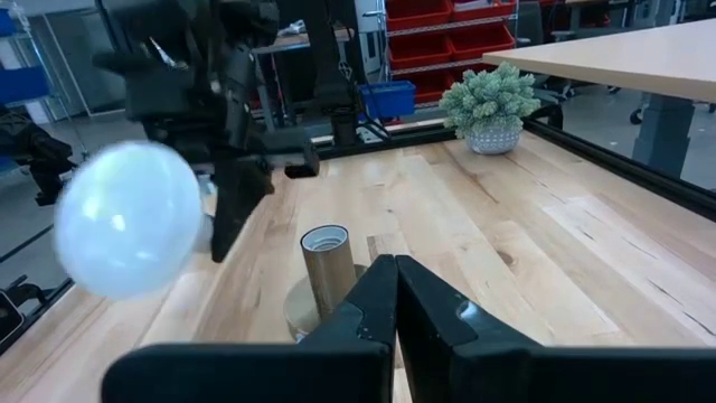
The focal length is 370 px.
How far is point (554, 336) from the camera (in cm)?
27.0
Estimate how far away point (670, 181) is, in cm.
43.6
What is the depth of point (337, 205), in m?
0.528
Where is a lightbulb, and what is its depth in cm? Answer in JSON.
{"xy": [128, 211], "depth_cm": 19.6}
